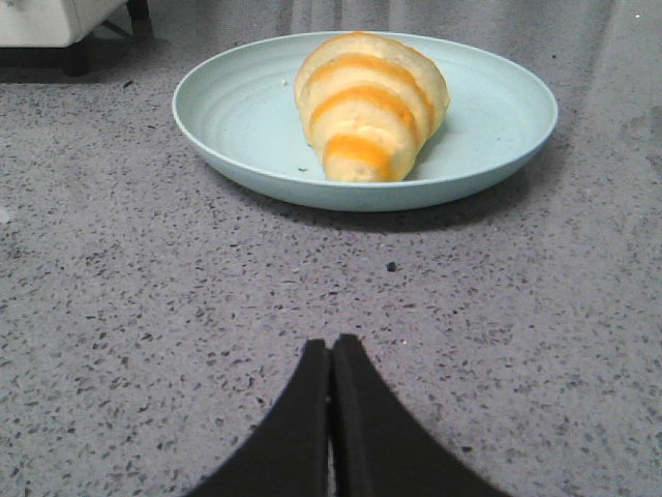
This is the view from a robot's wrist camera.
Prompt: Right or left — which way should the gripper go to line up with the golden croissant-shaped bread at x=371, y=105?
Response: right

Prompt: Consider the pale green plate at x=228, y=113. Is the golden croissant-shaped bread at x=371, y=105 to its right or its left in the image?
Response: right

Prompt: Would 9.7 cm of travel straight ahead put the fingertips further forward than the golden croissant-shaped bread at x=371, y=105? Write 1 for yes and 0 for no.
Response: 0

